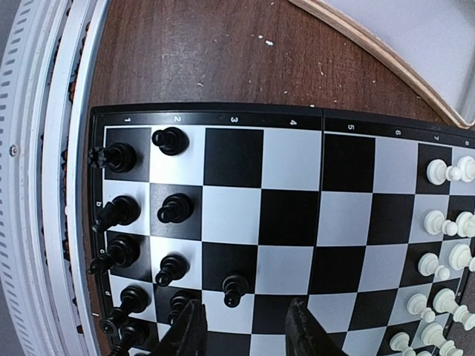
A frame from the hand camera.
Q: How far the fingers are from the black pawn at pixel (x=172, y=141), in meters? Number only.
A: 0.087
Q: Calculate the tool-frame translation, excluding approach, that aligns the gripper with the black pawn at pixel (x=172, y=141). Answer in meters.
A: 0.037 left, 0.053 up
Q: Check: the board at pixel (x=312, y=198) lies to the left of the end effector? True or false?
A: false
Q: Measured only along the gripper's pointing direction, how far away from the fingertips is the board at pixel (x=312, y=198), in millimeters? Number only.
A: 54
